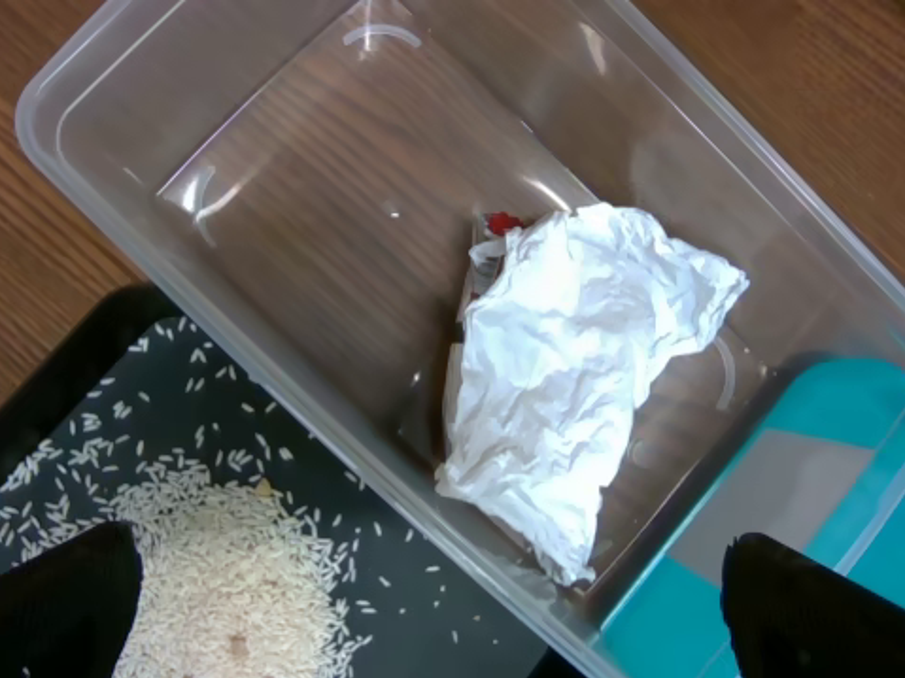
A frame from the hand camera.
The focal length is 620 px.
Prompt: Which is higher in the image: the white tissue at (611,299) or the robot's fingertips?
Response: the white tissue at (611,299)

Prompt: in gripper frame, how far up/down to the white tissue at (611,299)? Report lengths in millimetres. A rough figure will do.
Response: 32 down

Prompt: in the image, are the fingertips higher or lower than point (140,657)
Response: higher

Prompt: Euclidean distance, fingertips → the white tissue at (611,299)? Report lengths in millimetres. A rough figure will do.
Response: 205

